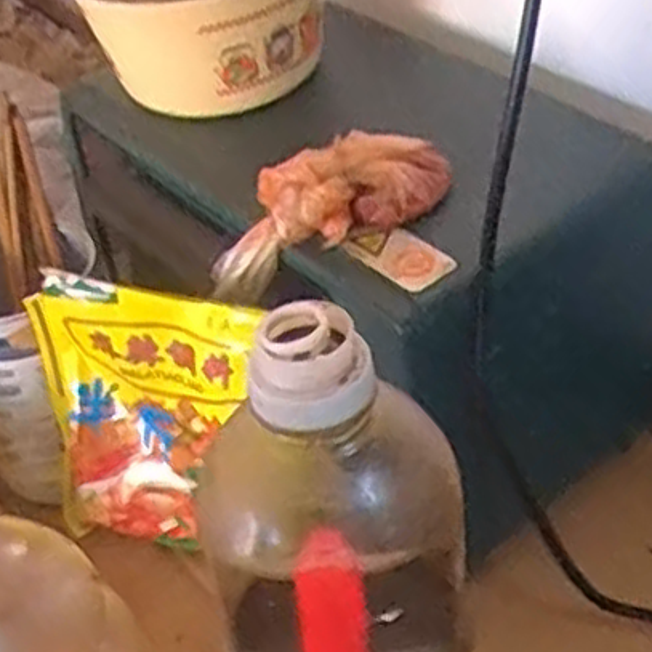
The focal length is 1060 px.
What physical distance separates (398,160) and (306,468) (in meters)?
0.255

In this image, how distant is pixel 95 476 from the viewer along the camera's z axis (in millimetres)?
632

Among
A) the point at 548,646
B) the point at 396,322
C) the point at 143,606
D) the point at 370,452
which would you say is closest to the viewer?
the point at 370,452

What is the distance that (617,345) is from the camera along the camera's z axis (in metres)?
0.586

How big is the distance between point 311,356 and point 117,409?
13.83 inches

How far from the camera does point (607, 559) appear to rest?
608 mm

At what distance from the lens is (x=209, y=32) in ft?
1.845

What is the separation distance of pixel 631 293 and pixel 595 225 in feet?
0.227

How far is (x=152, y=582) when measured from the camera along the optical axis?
0.651 meters

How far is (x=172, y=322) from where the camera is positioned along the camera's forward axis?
564 millimetres

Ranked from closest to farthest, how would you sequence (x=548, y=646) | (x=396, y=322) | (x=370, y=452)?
1. (x=370, y=452)
2. (x=396, y=322)
3. (x=548, y=646)

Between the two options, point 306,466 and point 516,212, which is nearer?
point 306,466

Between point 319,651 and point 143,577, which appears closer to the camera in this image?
point 319,651

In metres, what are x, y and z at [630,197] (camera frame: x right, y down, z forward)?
(0.155, -0.065, 0.535)

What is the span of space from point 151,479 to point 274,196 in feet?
0.679

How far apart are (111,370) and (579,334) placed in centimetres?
25.9

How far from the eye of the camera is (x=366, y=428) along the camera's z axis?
0.293m

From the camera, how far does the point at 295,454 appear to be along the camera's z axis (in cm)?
29.6

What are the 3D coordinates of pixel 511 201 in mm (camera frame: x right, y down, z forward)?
(96, -64, 542)

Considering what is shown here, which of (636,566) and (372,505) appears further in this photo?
(636,566)

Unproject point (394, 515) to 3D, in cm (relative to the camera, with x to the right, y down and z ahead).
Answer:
(2.0, 5.4, 30.4)

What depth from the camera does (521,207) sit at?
53.4cm

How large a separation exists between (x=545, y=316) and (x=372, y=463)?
0.252 metres
